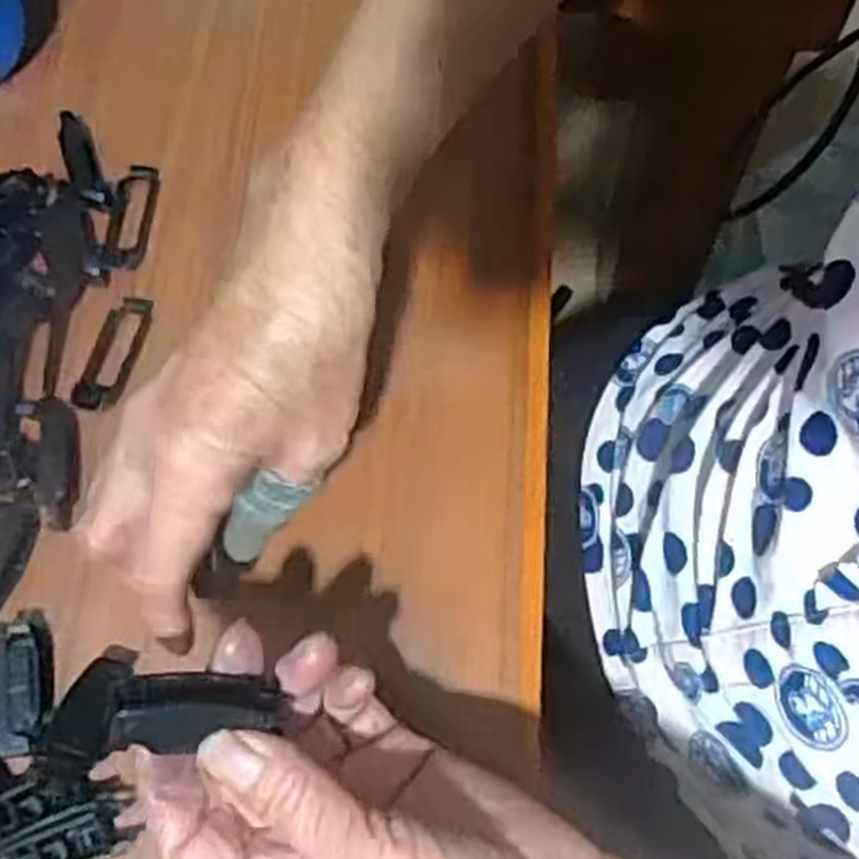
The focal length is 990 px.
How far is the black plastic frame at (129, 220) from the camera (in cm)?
46.0
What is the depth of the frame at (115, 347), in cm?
43.5
